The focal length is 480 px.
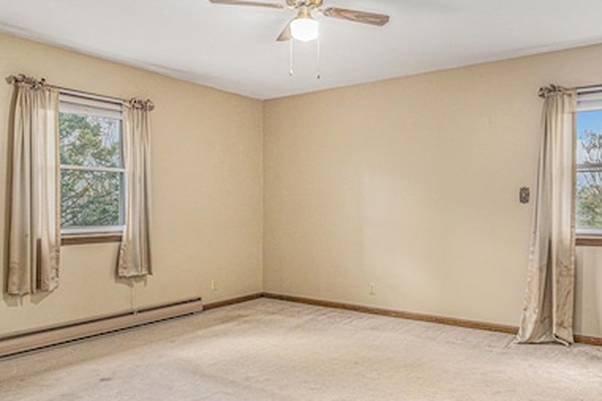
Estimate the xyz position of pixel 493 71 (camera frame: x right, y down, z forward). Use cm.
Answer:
(186, -124, 445)

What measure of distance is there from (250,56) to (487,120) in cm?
234

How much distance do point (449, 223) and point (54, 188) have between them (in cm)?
364

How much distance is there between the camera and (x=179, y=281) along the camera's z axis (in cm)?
536

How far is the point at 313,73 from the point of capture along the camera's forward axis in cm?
511

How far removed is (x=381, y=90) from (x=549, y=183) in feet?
6.86

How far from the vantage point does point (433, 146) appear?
484cm

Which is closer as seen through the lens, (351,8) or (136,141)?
(351,8)

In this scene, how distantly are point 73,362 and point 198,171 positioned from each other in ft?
8.03

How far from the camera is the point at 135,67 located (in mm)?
4978

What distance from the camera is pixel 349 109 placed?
218 inches

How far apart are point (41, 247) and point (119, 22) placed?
75.9 inches

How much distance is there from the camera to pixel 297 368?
11.6 ft

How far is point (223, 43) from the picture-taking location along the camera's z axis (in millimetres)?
4181

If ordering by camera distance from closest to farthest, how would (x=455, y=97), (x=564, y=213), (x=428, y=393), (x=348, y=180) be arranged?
(x=428, y=393), (x=564, y=213), (x=455, y=97), (x=348, y=180)

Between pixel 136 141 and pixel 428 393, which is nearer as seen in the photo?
pixel 428 393

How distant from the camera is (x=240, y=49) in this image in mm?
4338

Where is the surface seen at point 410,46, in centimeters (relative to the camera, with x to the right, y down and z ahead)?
(97, -136, 416)

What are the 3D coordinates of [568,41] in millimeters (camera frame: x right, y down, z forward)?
(2271, -1346, 3879)

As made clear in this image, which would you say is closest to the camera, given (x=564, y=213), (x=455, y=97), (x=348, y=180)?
(x=564, y=213)

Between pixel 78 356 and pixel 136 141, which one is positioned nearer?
pixel 78 356

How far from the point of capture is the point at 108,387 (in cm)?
326

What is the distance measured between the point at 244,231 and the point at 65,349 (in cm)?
248
